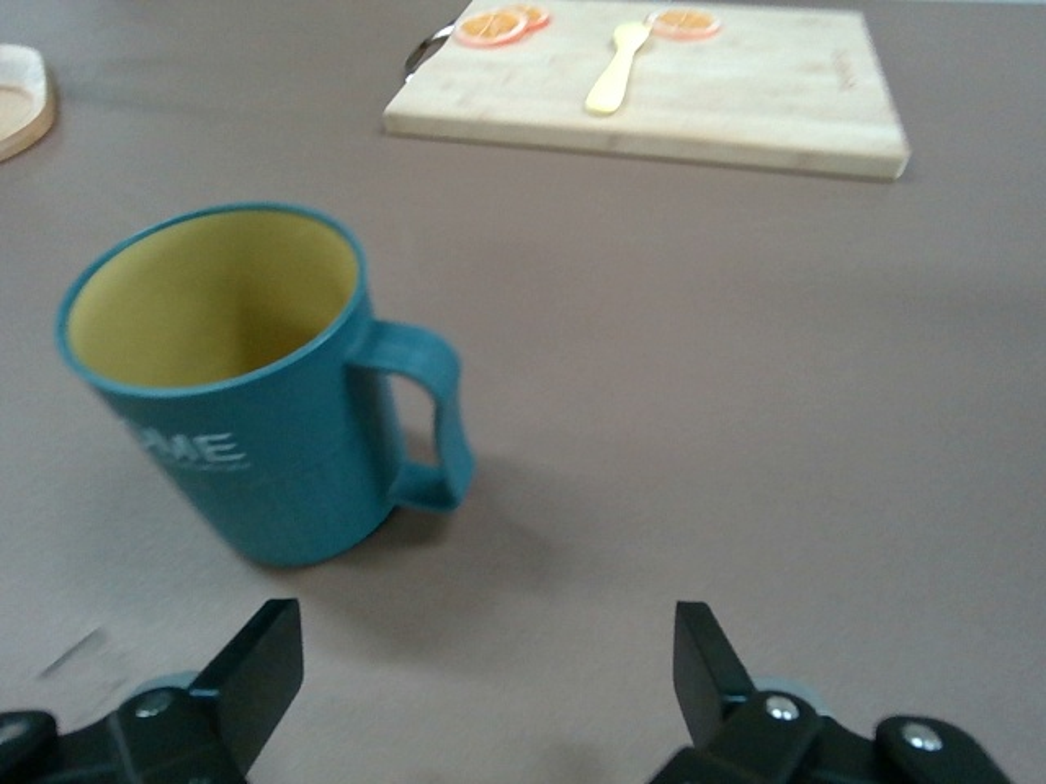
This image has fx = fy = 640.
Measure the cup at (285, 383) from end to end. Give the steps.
Real size ≈ 11.9 cm
Endpoints: (147, 229), (394, 505)
Size in the image = √((394 − 147)² + (505 − 229)²) = 370 px
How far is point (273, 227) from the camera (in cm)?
20.6
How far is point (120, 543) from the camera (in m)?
0.23
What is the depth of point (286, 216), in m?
0.20
